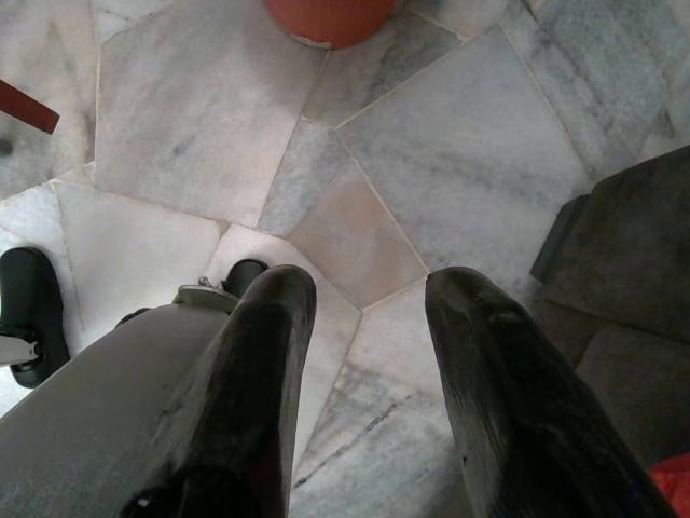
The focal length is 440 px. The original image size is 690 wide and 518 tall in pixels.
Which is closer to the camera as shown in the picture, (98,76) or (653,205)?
(653,205)

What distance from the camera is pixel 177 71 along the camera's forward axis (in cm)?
61.1

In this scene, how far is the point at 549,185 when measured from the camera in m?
0.673

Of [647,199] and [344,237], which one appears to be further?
[344,237]

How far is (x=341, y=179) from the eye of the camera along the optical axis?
0.643 metres

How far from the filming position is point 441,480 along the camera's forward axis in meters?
0.694

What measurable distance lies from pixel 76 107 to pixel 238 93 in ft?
0.736

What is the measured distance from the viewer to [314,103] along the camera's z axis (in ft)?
2.068

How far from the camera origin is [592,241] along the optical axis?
0.546m

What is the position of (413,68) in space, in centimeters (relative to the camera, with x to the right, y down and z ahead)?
(10.3, -27.2, 63.9)

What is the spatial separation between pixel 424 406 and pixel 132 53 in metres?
0.674

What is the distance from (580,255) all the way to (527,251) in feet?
0.409

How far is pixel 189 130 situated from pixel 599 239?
56.6 centimetres

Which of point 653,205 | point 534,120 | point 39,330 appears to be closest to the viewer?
point 653,205

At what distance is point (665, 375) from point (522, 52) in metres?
0.496

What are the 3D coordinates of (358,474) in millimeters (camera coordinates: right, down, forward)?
(23, 347, 681)

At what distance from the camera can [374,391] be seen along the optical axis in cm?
67.4

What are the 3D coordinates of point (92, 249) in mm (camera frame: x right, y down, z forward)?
(-358, -5, 617)

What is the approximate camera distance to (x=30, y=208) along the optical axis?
0.605 meters

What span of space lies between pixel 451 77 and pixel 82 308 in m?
0.635

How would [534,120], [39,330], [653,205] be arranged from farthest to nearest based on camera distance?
[534,120] → [39,330] → [653,205]

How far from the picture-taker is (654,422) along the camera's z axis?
35.9cm
